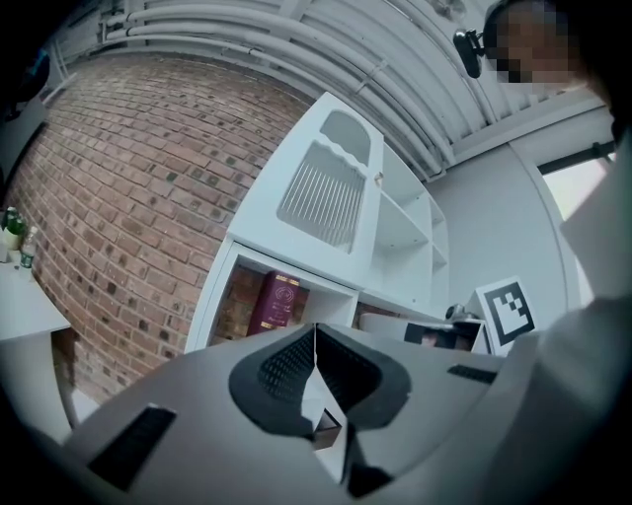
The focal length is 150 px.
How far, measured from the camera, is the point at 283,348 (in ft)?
0.252

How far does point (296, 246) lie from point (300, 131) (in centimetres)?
29.0

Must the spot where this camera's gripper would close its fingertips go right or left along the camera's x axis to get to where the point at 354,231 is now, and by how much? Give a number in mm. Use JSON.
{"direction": "right", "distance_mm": 79}

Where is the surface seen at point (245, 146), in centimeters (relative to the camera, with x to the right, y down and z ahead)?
(-32.2, -48.0, 55.6)

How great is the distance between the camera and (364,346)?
0.257 feet

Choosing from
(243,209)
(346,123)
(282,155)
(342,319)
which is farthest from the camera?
(346,123)

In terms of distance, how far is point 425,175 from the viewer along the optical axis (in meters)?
1.156

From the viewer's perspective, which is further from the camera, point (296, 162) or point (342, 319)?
point (342, 319)

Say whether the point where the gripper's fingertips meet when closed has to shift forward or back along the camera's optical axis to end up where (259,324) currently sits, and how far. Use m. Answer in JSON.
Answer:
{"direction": "forward", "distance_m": 0.102}

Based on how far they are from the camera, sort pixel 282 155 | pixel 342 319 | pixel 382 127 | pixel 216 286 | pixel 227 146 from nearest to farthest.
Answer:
pixel 216 286 → pixel 282 155 → pixel 342 319 → pixel 227 146 → pixel 382 127

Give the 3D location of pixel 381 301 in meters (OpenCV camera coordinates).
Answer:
(0.200, 0.152, 0.425)

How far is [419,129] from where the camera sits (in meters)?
1.002

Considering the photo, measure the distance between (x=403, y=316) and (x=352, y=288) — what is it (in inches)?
31.65

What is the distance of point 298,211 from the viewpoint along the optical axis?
0.283m

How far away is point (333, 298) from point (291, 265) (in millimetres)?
175

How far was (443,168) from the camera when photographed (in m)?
1.031

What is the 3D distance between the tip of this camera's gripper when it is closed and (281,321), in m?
0.142

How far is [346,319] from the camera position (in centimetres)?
31.5

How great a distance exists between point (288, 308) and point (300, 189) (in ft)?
0.752

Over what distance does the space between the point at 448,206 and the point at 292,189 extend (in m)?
1.473

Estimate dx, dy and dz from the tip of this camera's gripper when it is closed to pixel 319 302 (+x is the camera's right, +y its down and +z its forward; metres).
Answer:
(0.001, 0.099, 0.328)

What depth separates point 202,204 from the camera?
453mm

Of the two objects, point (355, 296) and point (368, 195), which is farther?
point (368, 195)

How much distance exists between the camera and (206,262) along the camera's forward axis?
1.441 ft

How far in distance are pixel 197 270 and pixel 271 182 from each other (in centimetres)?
40.3

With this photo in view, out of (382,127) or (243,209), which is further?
(382,127)

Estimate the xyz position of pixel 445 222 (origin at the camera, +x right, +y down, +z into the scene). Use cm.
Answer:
(85.9, -19.8, 79.9)
